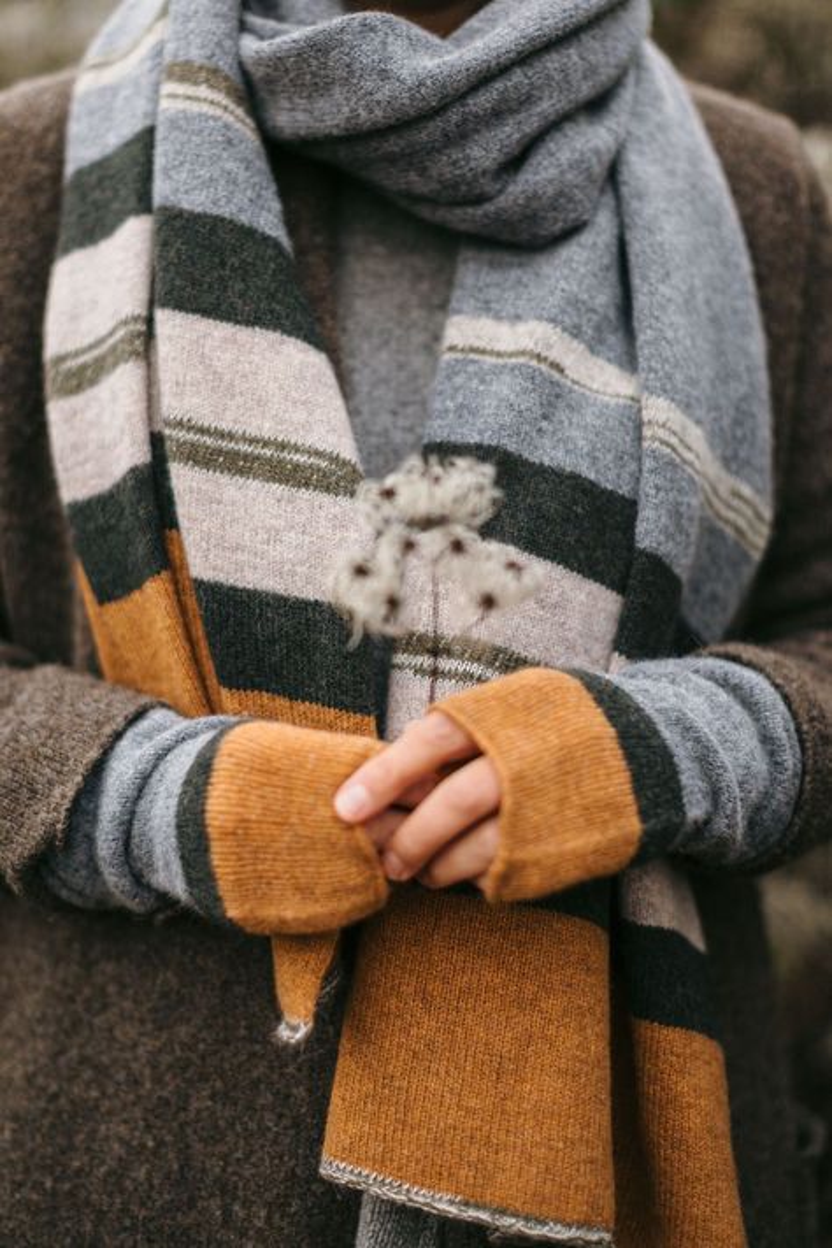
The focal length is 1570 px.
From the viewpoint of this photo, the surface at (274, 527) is 0.853 m away.
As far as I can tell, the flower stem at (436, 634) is 0.848 m from the camera.
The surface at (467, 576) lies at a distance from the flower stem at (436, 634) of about 0.036 m.
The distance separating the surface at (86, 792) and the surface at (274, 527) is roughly 0.174 m.
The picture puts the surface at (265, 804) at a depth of 0.751 m.
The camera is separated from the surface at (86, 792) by 0.834 m.
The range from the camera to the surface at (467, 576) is 0.844 m.
